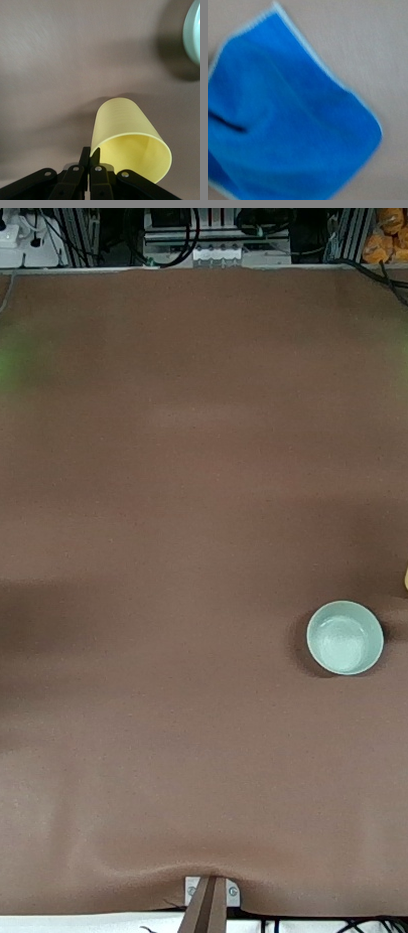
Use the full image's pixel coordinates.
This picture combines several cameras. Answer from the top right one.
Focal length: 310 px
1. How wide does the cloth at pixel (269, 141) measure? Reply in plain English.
Probably around 14.9 centimetres.
